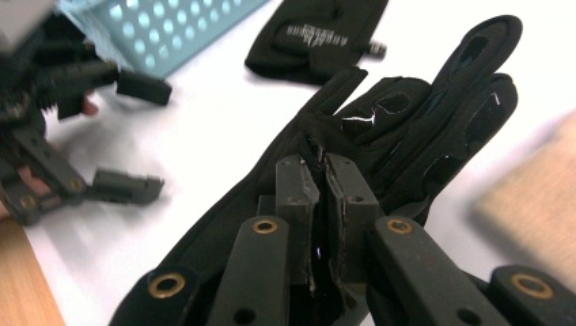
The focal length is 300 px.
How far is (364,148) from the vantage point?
130mm

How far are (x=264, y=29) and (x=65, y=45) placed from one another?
0.147 meters

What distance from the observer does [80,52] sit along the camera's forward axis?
21.7 cm

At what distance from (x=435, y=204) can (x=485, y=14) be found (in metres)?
0.178

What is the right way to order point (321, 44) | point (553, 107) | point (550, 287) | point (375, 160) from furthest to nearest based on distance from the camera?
point (321, 44)
point (553, 107)
point (375, 160)
point (550, 287)

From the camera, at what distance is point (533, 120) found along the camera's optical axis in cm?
17.7

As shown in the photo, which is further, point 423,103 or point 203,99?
point 203,99

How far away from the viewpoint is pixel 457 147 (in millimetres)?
108

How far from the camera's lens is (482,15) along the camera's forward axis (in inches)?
9.25

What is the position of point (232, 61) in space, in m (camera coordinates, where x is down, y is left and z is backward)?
(-0.092, 0.050, -0.269)

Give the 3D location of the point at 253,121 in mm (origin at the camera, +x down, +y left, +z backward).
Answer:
(-31, 26, -223)

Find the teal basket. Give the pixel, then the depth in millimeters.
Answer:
(169, 33), 257 millimeters

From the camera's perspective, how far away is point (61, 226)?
205mm

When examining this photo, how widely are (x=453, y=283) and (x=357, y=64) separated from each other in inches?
8.16

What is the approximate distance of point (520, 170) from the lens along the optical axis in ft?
0.464

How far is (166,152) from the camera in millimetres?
224

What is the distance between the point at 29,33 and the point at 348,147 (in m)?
0.187

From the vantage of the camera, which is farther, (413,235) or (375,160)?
(375,160)
